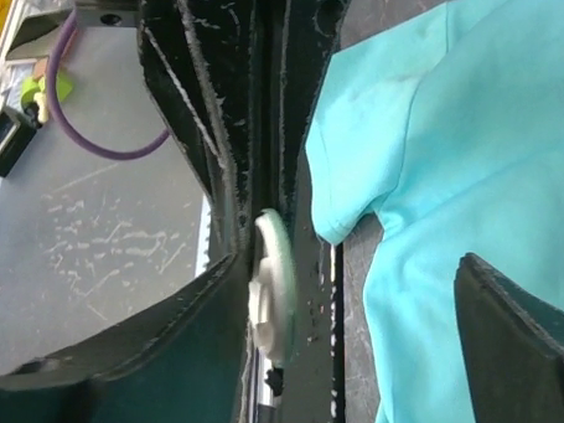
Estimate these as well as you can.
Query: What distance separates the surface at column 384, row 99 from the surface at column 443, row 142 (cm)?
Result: approx. 5.9 centimeters
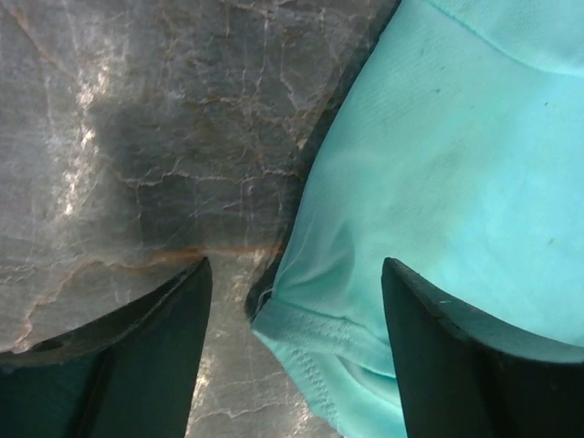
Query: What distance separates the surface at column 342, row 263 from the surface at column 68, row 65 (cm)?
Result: approx. 11.5 centimeters
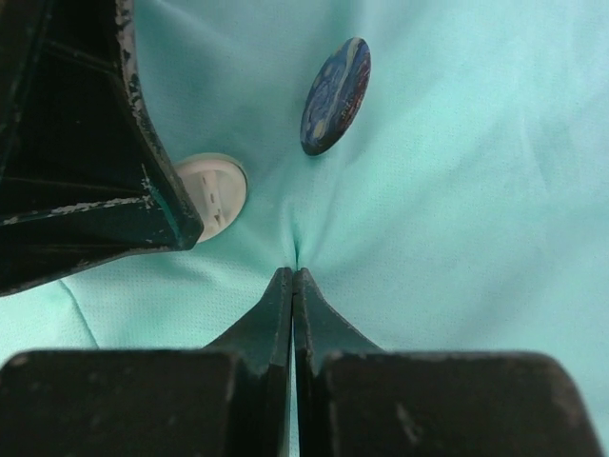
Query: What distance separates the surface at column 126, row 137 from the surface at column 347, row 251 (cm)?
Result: approx. 9.7 centimeters
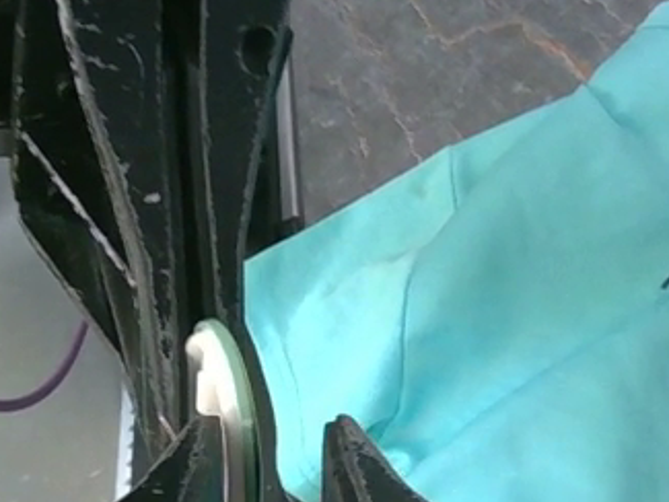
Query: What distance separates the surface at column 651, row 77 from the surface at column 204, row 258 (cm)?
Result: approx. 27.1 centimeters
